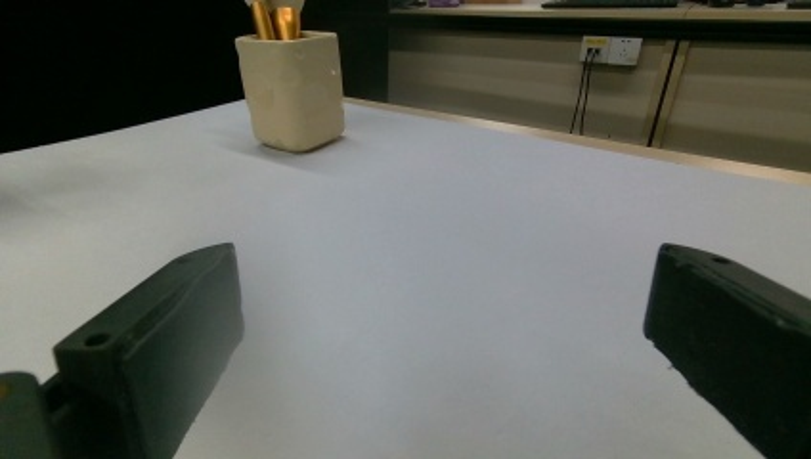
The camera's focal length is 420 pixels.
breadth of the cup - 96 mm
the cup range from camera - 394 mm
